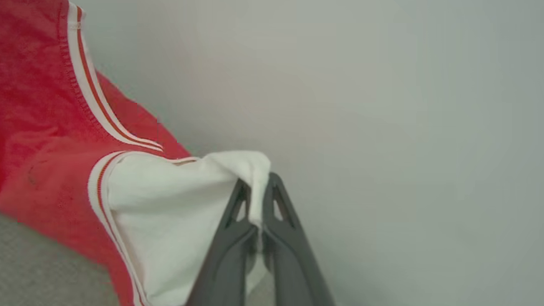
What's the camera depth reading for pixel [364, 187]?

364 mm

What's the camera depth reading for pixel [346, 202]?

383 mm

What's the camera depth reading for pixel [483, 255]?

349 mm

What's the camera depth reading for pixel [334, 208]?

394 mm

